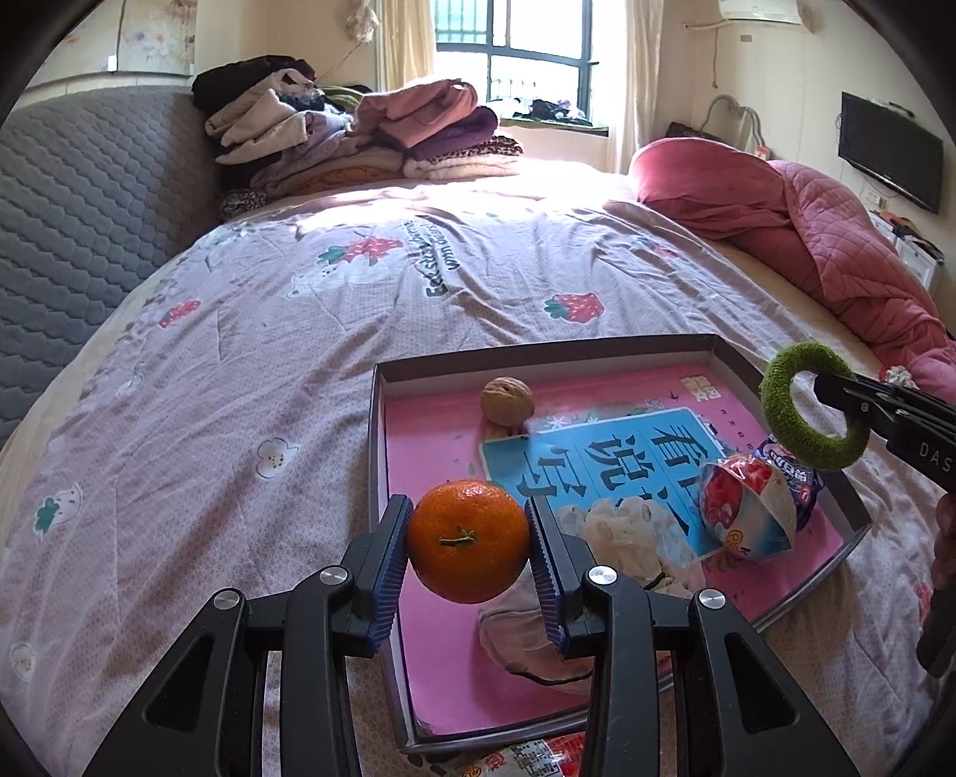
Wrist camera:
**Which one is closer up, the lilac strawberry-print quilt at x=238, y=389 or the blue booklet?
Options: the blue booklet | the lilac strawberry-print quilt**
the blue booklet

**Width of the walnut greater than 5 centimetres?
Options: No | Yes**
No

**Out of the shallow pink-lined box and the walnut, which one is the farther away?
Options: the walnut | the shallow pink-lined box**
the shallow pink-lined box

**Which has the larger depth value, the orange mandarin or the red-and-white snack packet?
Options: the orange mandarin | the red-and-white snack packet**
the red-and-white snack packet

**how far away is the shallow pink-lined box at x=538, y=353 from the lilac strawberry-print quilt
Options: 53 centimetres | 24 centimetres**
24 centimetres

